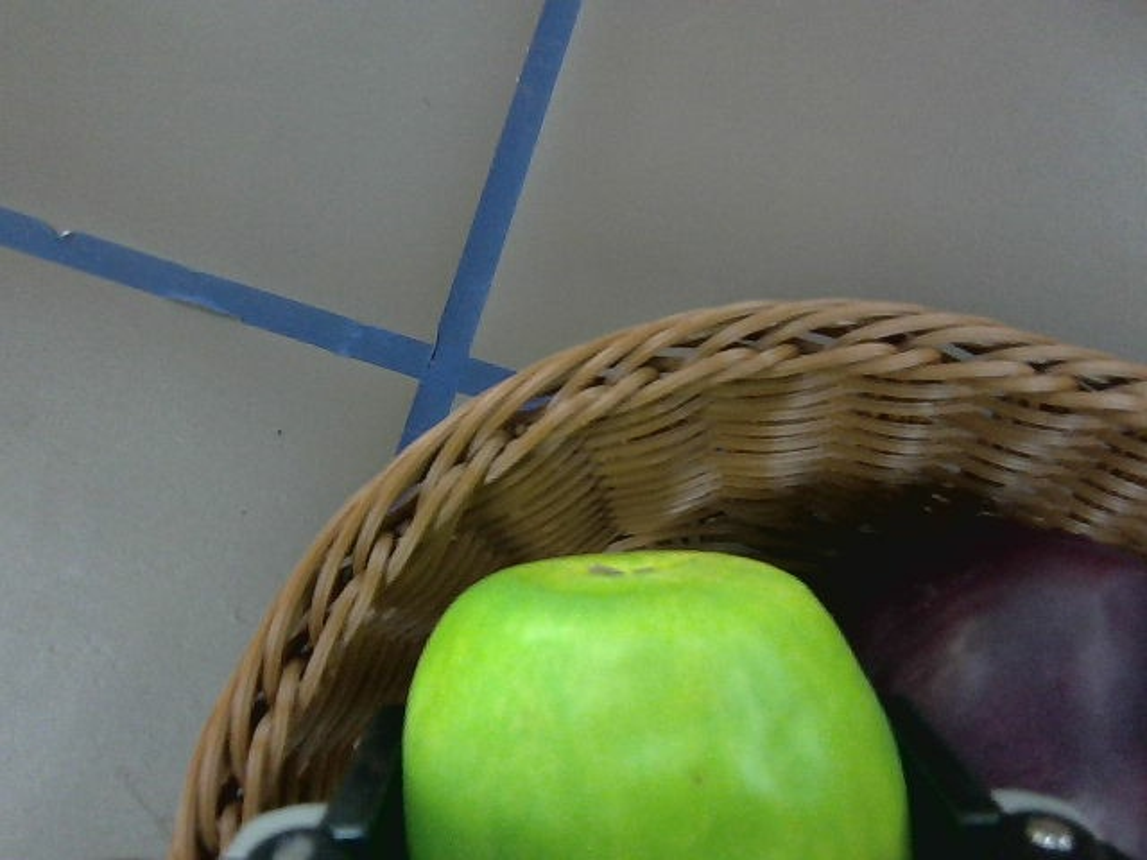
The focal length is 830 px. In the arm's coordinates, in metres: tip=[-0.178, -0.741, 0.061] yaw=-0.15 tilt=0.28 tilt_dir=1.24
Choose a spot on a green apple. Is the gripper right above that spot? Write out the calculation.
Green apple: at (655, 717)
Where the gripper would land: (638, 729)
Error right in the picture ≈ 0.001 m
Error up in the picture ≈ 0.006 m
Picture right, in the arm's axes = (cos(yaw), sin(yaw)) = (cos(-0.15), sin(-0.15)) = (0.989, -0.149)
Picture up, in the arm's axes = (-sin(yaw), cos(yaw)) = (0.149, 0.989)
Move = error right × picture right + error up × picture up = 0.001 × (0.989, -0.149) + 0.006 × (0.149, 0.989) = (0.002, 0.006) m
Goal = tip + move = (-0.178, -0.741) + (0.002, 0.006) = (-0.176, -0.735) m
Distance to move = √(0.002² + 0.006²) = 0.006 m
Lined up (within 0.02 m)? 0.006 < 0.02, so yes
